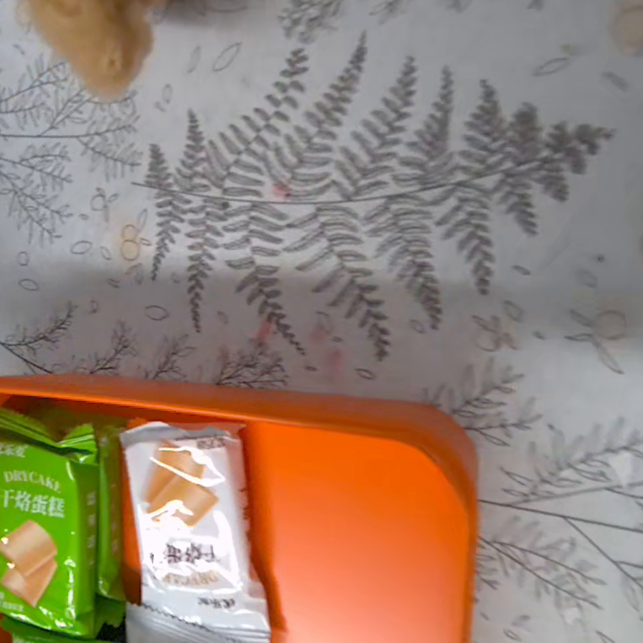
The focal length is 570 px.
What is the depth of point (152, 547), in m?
0.215
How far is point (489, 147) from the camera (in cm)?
17.9
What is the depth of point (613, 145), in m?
0.166
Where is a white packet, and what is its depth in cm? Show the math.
Position in the image: (188, 468)
Opposite edges: (178, 428), (208, 628)
Size in pixels = sqrt((208 - 178)^2 + (628 - 428)^2) = 202 px
Actual size: about 7.3 cm
Depth = focal length * actual size / size in pixels = 570 * 7.3 / 202 = 20.6 cm
